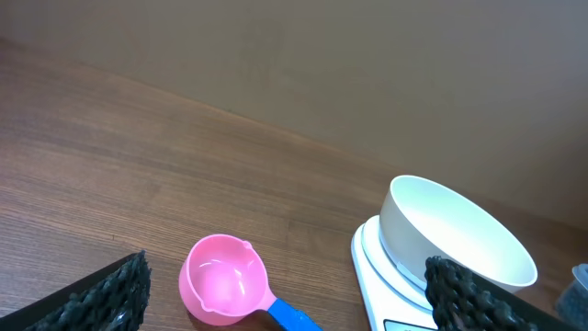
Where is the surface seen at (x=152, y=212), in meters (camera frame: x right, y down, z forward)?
(-0.151, 0.049, 0.317)

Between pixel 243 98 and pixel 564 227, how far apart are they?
2.871 feet

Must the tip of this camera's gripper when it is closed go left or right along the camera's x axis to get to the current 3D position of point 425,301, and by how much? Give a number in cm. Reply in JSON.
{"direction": "right", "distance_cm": 13.5}

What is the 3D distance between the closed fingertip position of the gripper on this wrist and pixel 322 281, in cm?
24.9

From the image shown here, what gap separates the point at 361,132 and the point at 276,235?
14.16 inches

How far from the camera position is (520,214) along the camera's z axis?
2.401 ft

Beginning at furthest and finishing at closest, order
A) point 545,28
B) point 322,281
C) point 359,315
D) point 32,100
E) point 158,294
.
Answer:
point 545,28, point 32,100, point 322,281, point 359,315, point 158,294

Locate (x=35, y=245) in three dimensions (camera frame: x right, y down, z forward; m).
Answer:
(-0.214, 0.065, 0.243)

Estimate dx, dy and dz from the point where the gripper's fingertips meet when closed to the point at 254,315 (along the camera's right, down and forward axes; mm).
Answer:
(-35, 98, 166)

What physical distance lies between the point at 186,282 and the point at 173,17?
46.5 cm

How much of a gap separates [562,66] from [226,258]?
0.709 metres

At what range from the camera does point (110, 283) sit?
7.7 cm

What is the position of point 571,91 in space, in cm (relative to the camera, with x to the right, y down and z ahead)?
(56.2, -15.2, 59.8)

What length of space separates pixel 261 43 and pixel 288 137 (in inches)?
7.15

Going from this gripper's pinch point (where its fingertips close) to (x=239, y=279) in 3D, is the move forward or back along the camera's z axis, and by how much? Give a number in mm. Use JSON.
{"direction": "forward", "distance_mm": 181}

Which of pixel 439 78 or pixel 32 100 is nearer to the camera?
pixel 32 100

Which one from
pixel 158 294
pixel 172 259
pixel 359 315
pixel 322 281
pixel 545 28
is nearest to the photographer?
pixel 158 294

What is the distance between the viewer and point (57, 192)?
29.3 centimetres

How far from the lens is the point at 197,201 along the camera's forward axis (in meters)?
0.355

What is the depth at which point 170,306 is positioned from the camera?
0.243 m

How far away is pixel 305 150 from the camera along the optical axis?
583mm

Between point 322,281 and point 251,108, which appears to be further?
point 251,108

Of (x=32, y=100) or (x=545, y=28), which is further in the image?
(x=545, y=28)

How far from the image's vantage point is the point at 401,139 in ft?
2.122

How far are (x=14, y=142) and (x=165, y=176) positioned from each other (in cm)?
16.0

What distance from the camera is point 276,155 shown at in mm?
518

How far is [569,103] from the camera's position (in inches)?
24.10
